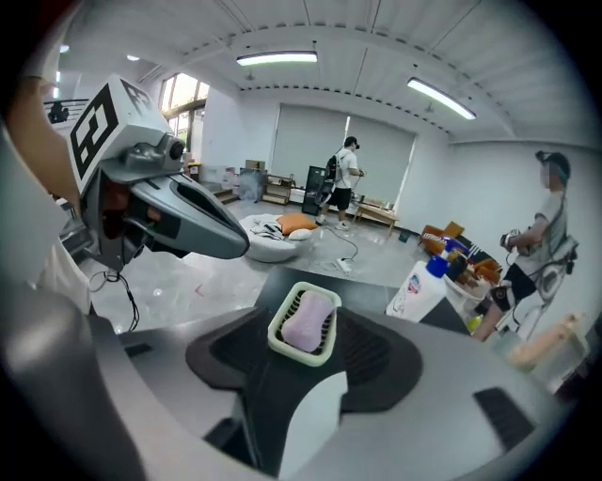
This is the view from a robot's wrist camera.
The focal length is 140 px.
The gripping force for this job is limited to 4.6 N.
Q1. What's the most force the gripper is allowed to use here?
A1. The gripping force is limited to 4.6 N.

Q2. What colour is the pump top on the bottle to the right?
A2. Blue

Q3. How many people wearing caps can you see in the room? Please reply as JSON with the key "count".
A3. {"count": 2}

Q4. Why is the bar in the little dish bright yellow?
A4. The bar in the dish isn't yellow; it's a pale pinkish purple.

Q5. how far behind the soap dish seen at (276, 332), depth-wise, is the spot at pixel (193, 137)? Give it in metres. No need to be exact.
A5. 3.0

